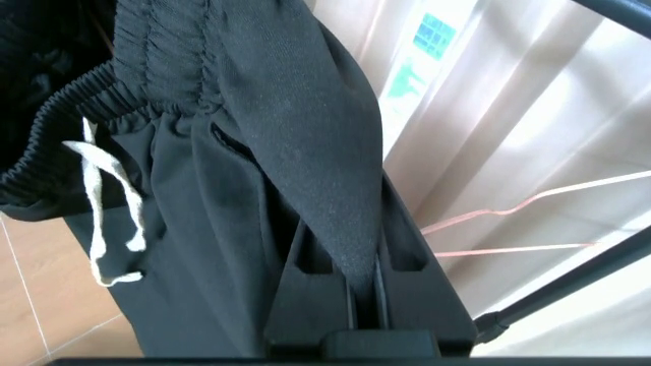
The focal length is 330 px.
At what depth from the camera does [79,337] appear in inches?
37.67

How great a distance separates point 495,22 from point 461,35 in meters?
0.059

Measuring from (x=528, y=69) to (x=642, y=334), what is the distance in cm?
45.7

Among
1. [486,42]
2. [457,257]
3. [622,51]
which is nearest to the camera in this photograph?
[622,51]

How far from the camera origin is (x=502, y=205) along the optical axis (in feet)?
2.012

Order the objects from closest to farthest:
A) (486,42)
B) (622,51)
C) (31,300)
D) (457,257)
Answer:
(622,51) → (486,42) → (457,257) → (31,300)

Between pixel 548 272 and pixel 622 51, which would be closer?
pixel 622 51

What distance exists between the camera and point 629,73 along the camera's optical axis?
0.424 metres

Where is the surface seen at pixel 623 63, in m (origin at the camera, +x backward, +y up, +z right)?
(-0.425, 0.159, 0.399)

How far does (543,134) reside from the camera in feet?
1.706

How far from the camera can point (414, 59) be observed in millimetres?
654

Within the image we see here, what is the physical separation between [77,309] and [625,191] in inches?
53.55

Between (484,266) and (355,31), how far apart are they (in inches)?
22.92

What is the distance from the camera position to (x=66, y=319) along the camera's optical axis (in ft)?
3.170

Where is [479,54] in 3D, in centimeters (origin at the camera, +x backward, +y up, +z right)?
(-55.4, 22.1, 26.9)

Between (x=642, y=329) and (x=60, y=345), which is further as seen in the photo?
(x=60, y=345)

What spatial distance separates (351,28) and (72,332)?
3.793 ft

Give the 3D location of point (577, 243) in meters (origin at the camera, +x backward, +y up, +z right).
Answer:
(-0.520, -0.098, 0.413)

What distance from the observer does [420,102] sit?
2.181ft

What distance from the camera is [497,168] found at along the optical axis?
589mm

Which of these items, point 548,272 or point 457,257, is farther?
point 457,257

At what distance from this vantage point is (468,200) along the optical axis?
2.154 feet

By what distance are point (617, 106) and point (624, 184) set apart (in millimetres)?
113
